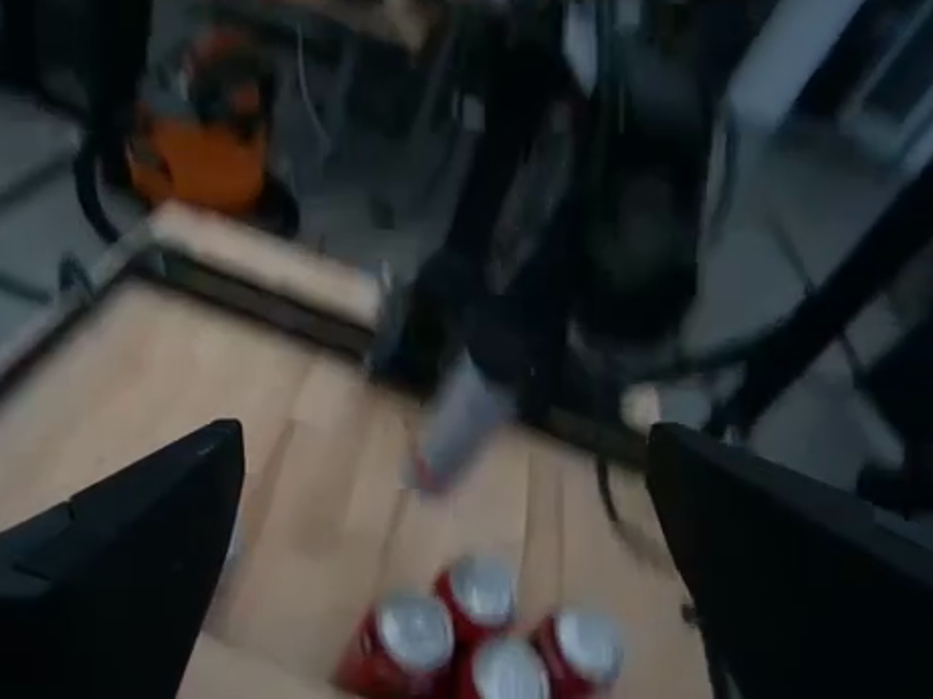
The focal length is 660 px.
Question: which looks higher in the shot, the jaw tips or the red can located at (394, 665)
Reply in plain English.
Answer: The jaw tips are higher in the shot.

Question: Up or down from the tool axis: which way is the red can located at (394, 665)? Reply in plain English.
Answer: The gripper should go down.

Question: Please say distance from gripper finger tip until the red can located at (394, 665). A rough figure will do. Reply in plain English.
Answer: My estimate: 36 centimetres.

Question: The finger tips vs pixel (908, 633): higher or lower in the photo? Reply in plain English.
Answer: The finger tips are higher in the photo.

